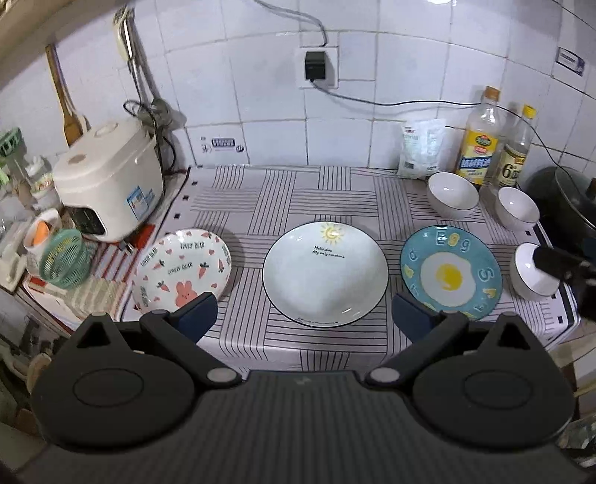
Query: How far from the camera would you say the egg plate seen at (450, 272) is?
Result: ~446 millimetres.
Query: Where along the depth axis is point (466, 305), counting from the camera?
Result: ~398 millimetres.
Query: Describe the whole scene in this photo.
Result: A kitchen counter with a grey and white patterned cloth stands against a white tiled wall. Three decorated plates are lined up on the cloth, with small white bowls and two bottles to the right. A white cooker sits on the left, and a black two-fingered gripper fills the bottom of the view.
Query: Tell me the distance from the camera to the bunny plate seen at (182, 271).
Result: ~483 millimetres.
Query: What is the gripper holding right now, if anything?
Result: Nothing, it's empty.
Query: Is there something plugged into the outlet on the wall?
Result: Yes, a black plug.
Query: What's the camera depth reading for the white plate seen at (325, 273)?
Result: ~470 millimetres.
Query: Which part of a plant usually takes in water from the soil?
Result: The roots.
